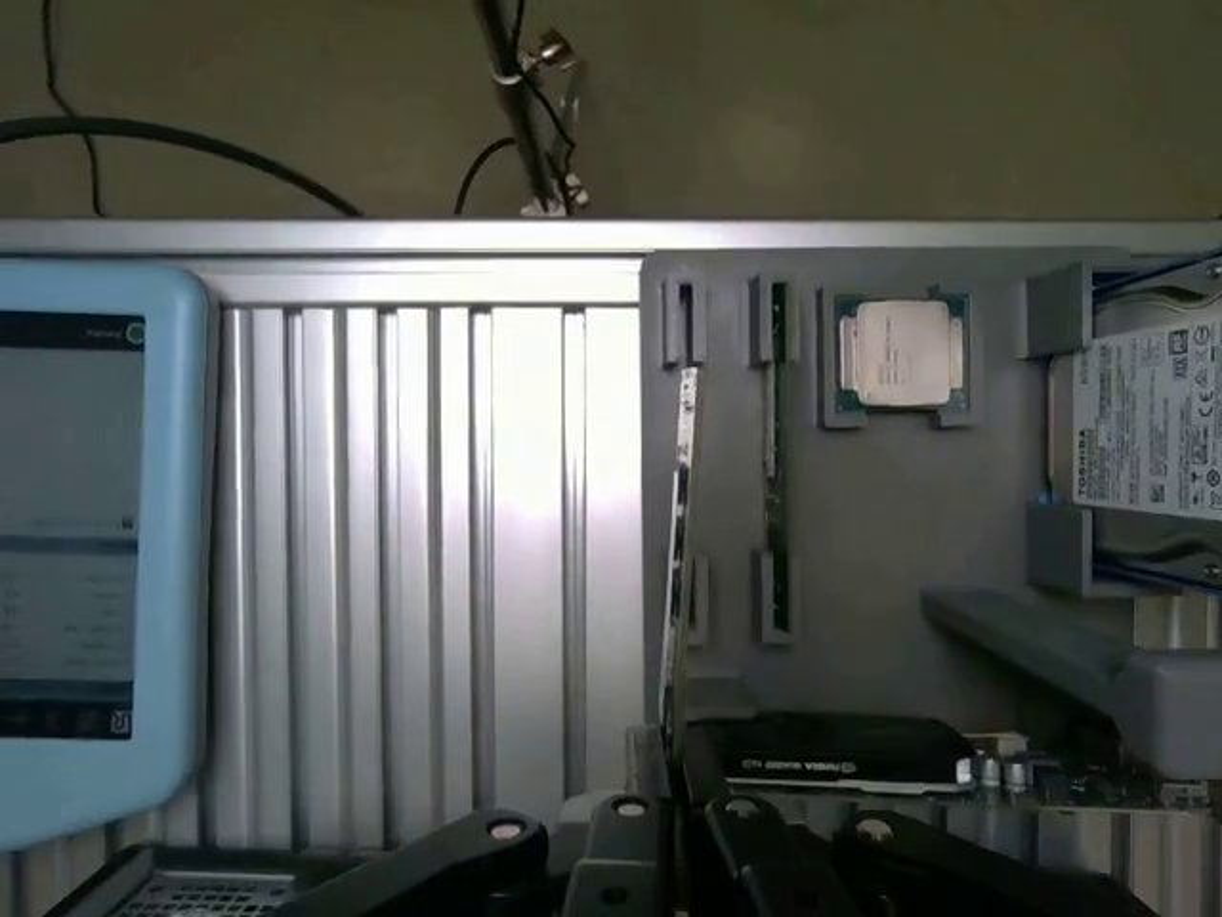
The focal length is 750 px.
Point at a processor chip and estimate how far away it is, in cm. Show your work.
Location: (902, 344)
Opposite edges: (841, 354), (963, 354)
Apparent span = 963 - 841 = 122 px
Actual span: about 4.9 cm
Depth = focal length * actual span / apparent span = 750 * 4.9 / 122 = 30.1 cm
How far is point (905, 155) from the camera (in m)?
1.19
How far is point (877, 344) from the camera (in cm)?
29.7
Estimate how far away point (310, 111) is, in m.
1.17
